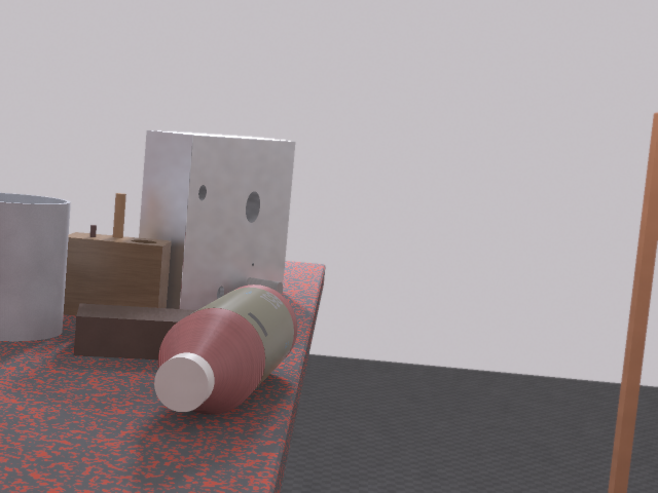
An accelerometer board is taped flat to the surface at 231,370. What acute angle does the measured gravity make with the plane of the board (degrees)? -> 8°
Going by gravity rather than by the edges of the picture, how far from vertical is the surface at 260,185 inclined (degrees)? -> 0°
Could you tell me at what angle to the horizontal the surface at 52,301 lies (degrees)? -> 90°
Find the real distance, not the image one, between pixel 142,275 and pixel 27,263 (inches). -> 5 inches
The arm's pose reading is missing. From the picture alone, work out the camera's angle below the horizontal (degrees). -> 6°
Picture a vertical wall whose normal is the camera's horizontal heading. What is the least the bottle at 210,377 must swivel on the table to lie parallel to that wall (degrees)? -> 82°
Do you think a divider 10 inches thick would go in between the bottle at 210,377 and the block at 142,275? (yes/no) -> no
